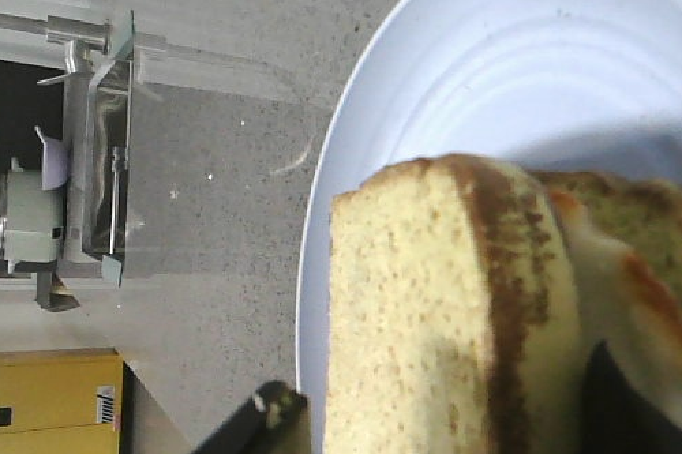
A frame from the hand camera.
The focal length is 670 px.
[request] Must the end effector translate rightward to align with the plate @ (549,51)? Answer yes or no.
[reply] yes
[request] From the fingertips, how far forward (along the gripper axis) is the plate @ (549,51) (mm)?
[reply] 93
